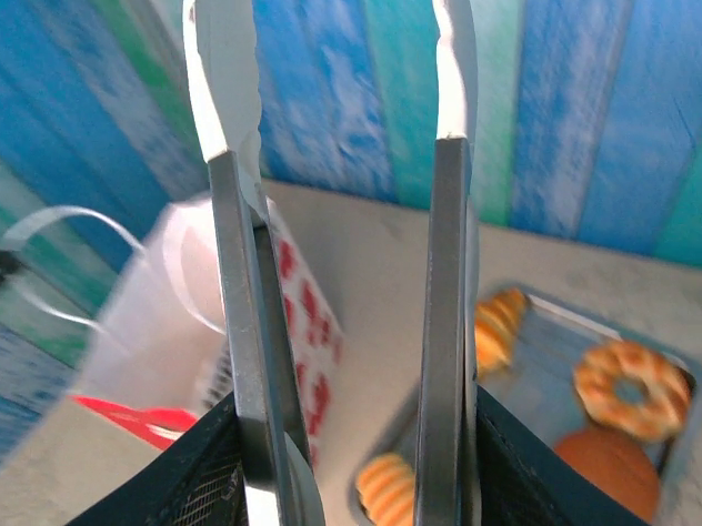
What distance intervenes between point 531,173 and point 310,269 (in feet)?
1.163

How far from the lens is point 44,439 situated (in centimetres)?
62.0

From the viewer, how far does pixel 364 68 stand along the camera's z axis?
23.19 inches

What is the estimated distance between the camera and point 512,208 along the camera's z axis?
25.39 inches

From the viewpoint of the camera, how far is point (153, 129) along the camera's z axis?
746 millimetres

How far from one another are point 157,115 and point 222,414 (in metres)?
0.788

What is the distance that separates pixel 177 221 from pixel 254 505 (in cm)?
41.2

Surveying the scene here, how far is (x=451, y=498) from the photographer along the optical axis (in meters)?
0.072

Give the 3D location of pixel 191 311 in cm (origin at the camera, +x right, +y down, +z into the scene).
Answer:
(-17.3, 5.2, 47.1)

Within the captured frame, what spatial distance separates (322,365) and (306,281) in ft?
0.364

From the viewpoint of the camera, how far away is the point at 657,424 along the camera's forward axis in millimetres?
433

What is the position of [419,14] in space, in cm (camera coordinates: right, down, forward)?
(7.9, -28.7, 49.7)

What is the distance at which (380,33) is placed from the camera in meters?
0.539

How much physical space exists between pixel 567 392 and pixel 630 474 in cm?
11.2

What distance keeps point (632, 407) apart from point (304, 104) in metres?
0.598

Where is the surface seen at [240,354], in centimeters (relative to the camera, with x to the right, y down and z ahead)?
(-2.2, 1.8, 8.5)

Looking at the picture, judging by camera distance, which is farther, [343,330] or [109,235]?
[109,235]

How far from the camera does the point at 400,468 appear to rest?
0.449m

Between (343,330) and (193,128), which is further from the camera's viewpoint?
(193,128)

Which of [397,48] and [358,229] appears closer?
[397,48]

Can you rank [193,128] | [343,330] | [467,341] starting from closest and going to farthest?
[467,341] < [343,330] < [193,128]

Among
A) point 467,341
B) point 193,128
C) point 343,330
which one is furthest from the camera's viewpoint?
point 193,128

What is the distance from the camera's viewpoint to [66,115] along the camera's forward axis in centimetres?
62.0
